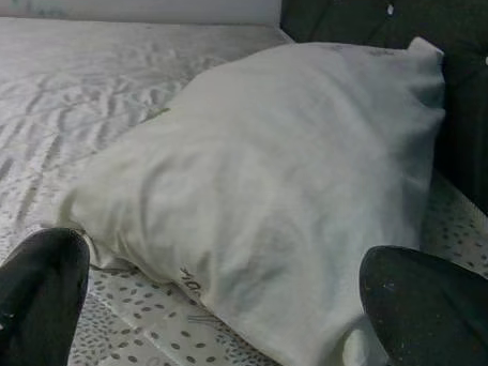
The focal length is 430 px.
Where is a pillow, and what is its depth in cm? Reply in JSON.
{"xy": [283, 196], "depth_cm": 31.9}
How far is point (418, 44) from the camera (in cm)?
68.1
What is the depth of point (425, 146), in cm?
44.3
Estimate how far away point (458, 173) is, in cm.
61.0
